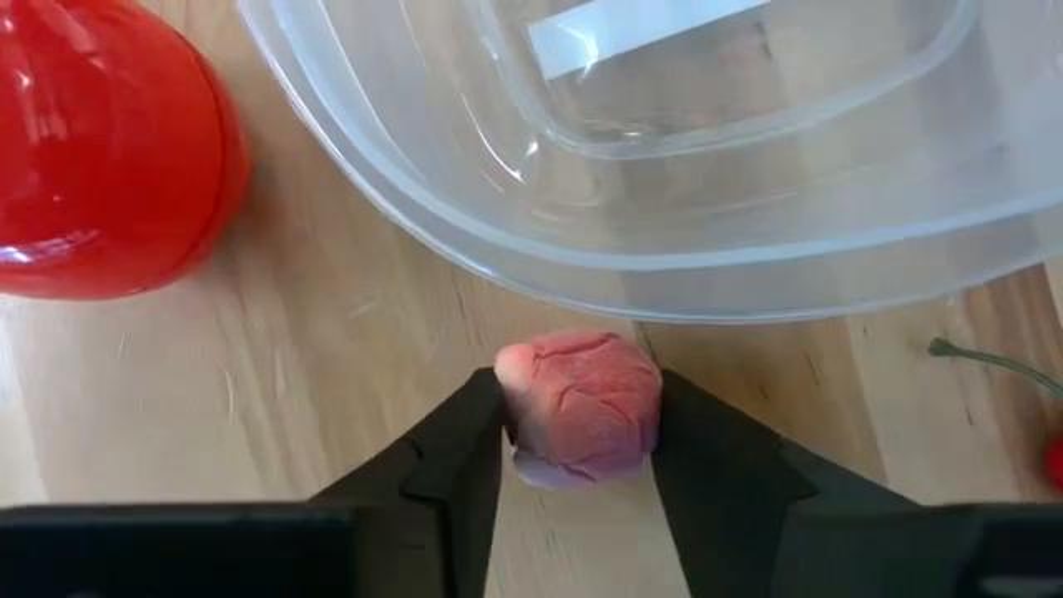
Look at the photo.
[request] Let's figure out how wide the small pink toy fruit seen at (580,404) is. Use millimetres. Reply in plain English.
[reply] Around 27 millimetres, I'd say.
[request] Report the depth value at the small pink toy fruit seen at (580,404). Use millimetres. Reply in plain English.
[reply] The depth is 92 millimetres.
[request] distance camera the round red toy tomato seen at (100,151)
Use millimetres. Reply in plain English.
[reply] 83 millimetres, roughly.
